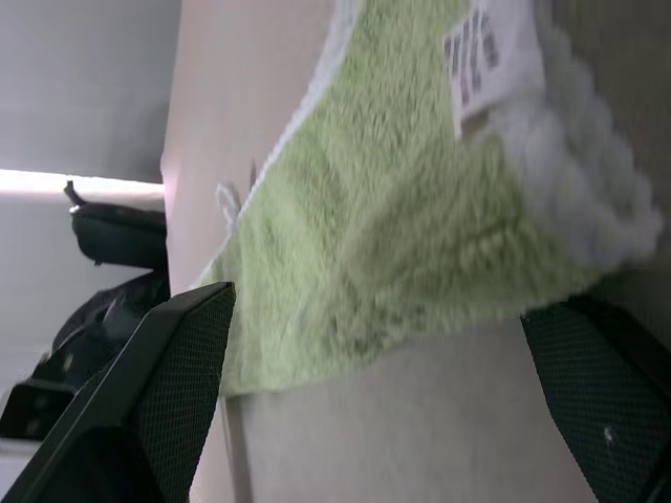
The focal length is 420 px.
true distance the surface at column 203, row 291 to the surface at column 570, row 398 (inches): 3
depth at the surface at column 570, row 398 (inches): 3
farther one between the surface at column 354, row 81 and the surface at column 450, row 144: surface at column 354, row 81
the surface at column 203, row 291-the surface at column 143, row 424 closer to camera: surface at column 143, row 424
